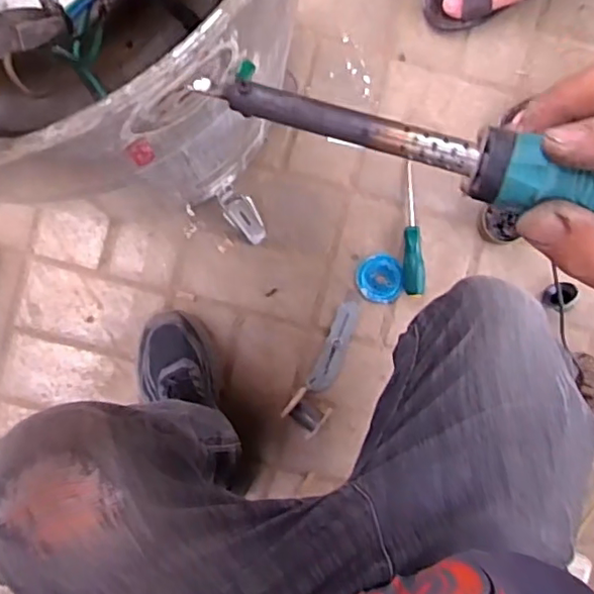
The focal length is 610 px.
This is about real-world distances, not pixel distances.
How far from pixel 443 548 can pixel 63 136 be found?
0.435 m

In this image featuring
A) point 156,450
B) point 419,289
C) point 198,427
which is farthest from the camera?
point 419,289

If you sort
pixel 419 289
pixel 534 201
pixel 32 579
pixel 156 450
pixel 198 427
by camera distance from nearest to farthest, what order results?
pixel 534 201, pixel 32 579, pixel 156 450, pixel 198 427, pixel 419 289

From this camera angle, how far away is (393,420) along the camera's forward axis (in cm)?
59.0

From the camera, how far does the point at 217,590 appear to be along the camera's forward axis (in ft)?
1.410

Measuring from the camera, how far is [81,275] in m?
0.834

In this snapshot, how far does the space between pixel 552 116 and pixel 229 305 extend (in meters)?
0.663

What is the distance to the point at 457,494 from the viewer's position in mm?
537

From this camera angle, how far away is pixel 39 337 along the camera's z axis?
32.92 inches

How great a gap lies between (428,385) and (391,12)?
0.556 m

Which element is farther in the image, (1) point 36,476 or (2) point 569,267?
(1) point 36,476

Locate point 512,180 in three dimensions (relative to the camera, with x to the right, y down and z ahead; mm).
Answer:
(74, -40, 208)

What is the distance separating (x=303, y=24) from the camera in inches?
33.03

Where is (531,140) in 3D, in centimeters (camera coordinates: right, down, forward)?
(8.0, -5.3, 20.6)

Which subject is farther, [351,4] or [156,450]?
[351,4]

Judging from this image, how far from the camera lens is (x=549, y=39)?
0.857m

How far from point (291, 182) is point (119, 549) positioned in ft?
1.915

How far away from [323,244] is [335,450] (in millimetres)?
291

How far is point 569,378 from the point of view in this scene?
0.613 meters

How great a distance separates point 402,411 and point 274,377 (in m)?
0.295

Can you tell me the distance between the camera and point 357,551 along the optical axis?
50.1 centimetres

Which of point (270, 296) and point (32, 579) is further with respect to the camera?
point (270, 296)

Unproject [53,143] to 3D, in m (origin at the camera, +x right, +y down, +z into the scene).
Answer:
(-0.103, -0.065, 0.256)
